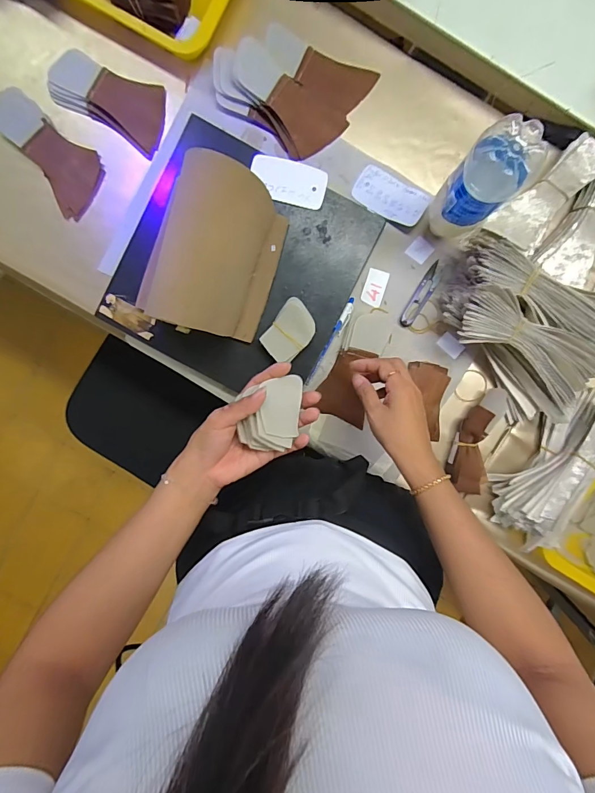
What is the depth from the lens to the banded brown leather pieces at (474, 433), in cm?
55.4
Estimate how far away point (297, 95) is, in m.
0.508
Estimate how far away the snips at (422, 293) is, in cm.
55.5
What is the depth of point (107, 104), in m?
0.527
